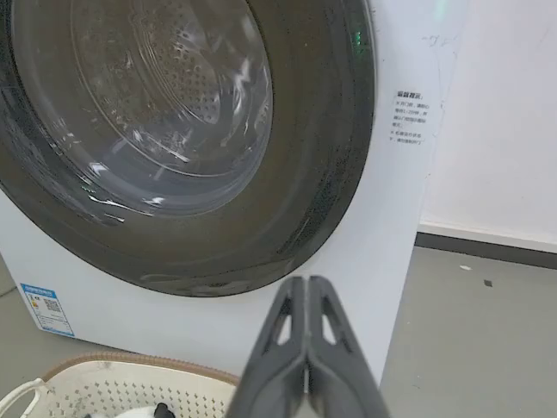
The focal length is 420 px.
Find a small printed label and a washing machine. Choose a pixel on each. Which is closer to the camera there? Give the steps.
Small printed label: pixel (409, 110), depth ≈ 38.1 cm
Washing machine: pixel (187, 102), depth ≈ 48.3 cm
Depths: 38.1 < 48.3
Closer: small printed label
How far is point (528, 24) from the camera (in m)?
0.742
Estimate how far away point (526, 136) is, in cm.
85.4
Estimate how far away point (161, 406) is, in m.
0.546
